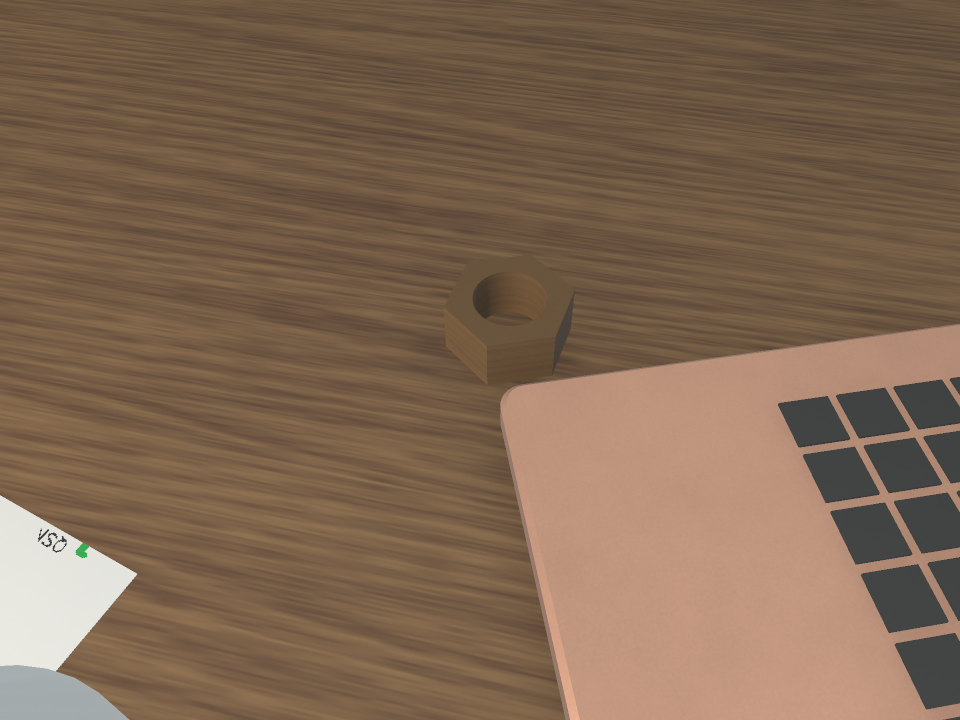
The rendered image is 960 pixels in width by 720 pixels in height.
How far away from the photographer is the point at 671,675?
8.10 inches

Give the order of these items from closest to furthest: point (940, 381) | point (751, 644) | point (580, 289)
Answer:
point (751, 644)
point (940, 381)
point (580, 289)

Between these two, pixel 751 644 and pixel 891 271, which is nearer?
pixel 751 644

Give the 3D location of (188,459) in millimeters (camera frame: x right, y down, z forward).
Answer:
(-92, 31, 261)

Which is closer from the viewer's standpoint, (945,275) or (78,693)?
(78,693)

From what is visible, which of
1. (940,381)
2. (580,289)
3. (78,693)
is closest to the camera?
(78,693)

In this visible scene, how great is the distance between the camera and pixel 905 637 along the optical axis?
0.21 meters

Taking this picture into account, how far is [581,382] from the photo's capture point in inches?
10.39

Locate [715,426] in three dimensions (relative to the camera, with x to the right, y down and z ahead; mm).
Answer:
(72, 20, 253)

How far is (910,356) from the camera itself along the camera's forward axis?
269mm

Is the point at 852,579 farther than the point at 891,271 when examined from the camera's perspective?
No

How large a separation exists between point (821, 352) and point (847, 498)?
5.5cm

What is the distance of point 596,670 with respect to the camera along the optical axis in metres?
0.21

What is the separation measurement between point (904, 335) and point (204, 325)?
0.786ft

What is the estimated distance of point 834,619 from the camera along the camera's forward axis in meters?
0.21

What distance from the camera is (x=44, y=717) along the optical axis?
10.1cm

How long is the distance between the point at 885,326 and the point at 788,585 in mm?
119

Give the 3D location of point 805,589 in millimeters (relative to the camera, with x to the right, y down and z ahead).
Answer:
(86, 61, 220)

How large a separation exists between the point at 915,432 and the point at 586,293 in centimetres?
11.7

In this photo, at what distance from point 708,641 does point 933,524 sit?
7.5 centimetres

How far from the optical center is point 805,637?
211 mm

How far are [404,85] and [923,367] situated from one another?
254 mm

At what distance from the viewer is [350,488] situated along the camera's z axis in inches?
10.01
